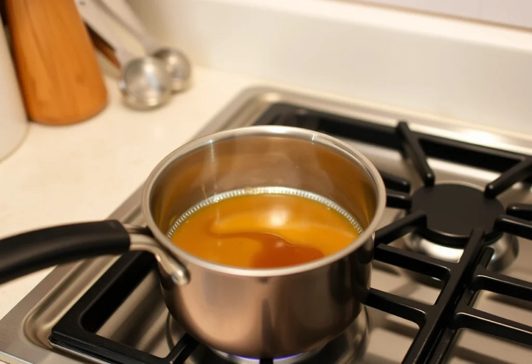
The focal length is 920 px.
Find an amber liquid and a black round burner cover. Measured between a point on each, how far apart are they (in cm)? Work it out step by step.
Amber liquid: pixel (264, 230), depth ~ 65.9 cm
Black round burner cover: pixel (456, 213), depth ~ 71.7 cm
Difference across the image ~ 15.1 cm
Depth difference = 71.7 - 65.9 = 5.8 cm
Straight-line distance = sqrt(difference across the image**2 + depth difference**2) = sqrt(15.1**2 + 5.8**2) = 16.2 cm
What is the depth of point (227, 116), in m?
0.848
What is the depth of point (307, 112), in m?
0.833
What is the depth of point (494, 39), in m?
0.791
